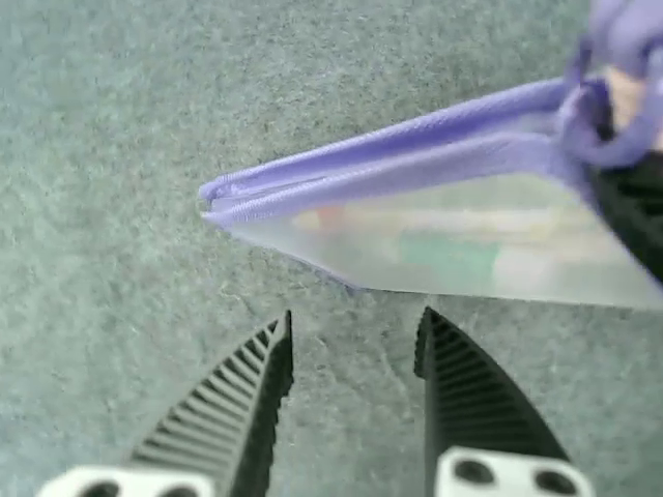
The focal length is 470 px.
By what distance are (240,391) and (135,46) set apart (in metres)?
0.349

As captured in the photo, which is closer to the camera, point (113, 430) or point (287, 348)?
point (287, 348)

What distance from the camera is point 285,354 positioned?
118 mm

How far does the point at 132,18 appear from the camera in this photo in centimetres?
36.7

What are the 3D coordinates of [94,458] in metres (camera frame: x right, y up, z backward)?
(-0.144, -0.129, -0.288)

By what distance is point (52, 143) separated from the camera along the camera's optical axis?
1.115ft

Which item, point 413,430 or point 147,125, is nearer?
point 413,430

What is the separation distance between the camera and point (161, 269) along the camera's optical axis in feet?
1.038

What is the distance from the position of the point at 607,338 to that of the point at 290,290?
0.679ft

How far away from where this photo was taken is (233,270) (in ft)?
1.034

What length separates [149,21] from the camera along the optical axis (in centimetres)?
36.7

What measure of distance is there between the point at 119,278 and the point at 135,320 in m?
0.031

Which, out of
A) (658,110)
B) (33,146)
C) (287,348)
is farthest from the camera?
(33,146)

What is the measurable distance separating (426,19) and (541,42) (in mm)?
89

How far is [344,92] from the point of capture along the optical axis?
34.9 cm

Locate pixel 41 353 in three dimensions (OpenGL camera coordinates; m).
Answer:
(-0.186, -0.068, -0.303)

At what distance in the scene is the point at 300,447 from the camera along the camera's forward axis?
28.8 centimetres
